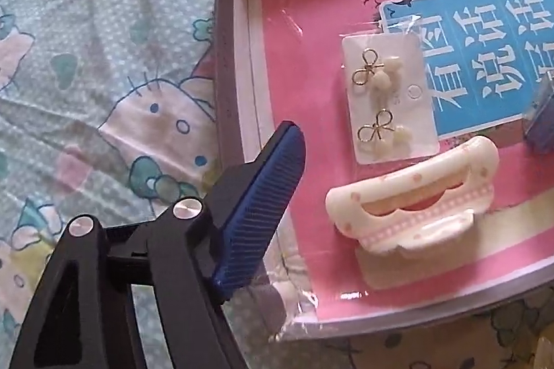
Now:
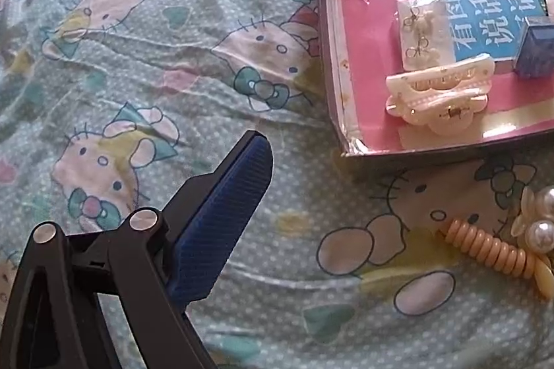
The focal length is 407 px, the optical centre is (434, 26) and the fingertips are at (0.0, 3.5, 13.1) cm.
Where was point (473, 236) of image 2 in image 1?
out of view
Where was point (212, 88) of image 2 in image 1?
[105, 190]
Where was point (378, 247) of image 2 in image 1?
out of view
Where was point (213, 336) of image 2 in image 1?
out of view
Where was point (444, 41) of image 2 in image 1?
[418, 103]
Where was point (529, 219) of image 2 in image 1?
out of view
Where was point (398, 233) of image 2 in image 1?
out of view
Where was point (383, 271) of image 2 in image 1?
out of view
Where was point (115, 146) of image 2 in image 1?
[25, 262]
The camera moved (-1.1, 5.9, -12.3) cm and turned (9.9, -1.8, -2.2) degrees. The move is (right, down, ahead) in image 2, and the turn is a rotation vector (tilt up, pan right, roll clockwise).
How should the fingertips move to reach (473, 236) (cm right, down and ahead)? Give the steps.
Match in image 1: out of view, so can't triangulate
Depth by eye: about 21.1 cm
Right of the camera: about 2.3 cm
Down from the camera: about 12.1 cm
From the fingertips = (right, down, depth) - fingertips = (2.3, 12.1, 21.1) - (0.0, 3.5, 13.1) = (2.3, 8.6, 8.0) cm
If I closed now, would that point be between the fingertips? no
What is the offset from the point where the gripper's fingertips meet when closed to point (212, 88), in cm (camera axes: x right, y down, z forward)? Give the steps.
Match in image 1: (105, 190)
Lens distortion: too large to triangulate
Depth by eye: about 26.1 cm
Right of the camera: about -16.1 cm
Down from the camera: about 4.5 cm
From the fingertips = (right, down, depth) - fingertips = (-16.1, 4.5, 26.1) - (0.0, 3.5, 13.1) = (-16.1, 1.0, 13.0) cm
If I closed now, would that point be between the fingertips? no
